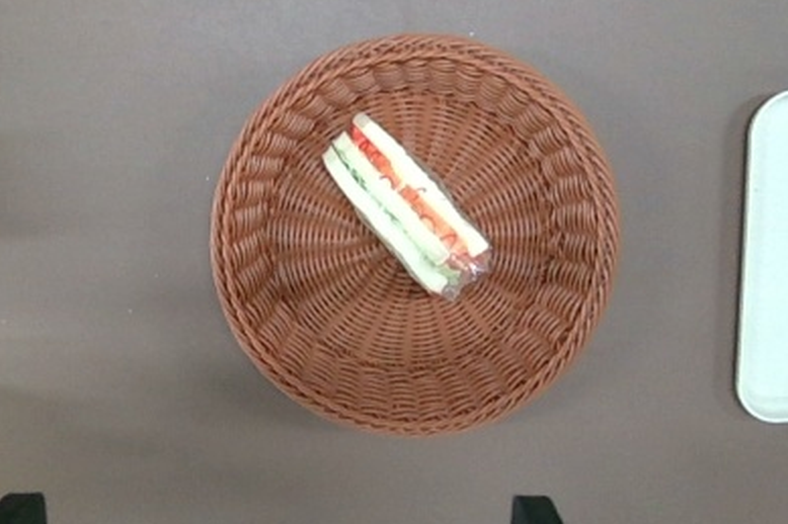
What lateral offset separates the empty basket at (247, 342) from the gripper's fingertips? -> can't see any empty basket
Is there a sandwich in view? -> yes
